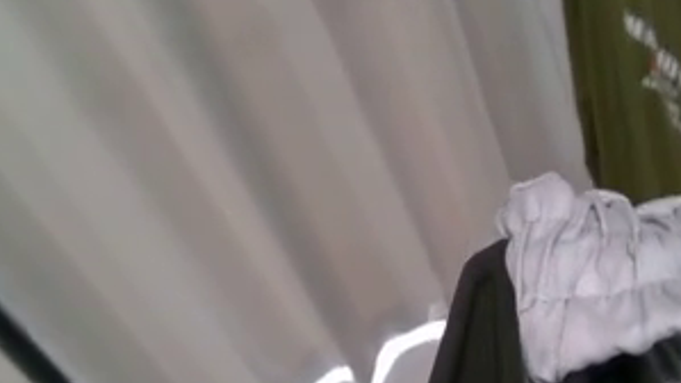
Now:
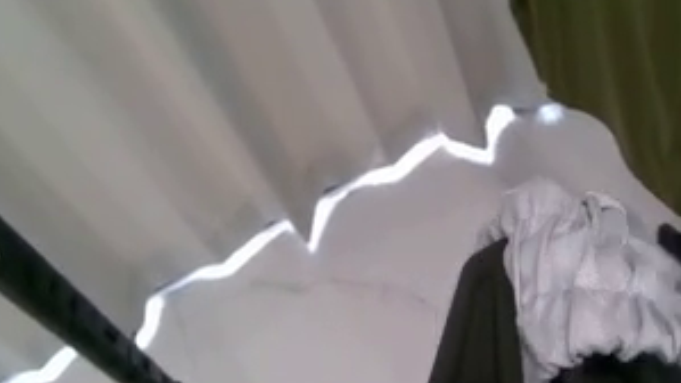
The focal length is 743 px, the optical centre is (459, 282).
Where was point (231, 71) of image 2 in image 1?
[303, 226]
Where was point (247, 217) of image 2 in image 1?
[310, 365]
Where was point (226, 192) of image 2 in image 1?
[292, 341]
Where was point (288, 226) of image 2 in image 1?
[348, 376]
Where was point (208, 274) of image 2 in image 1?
out of view
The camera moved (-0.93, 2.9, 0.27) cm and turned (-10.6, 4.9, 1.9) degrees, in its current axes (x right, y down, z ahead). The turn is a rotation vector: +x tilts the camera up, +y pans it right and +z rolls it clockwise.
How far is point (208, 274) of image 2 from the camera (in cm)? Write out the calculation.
Same point in image 1: out of view, so can't triangulate
Depth ≈ 150.0 cm
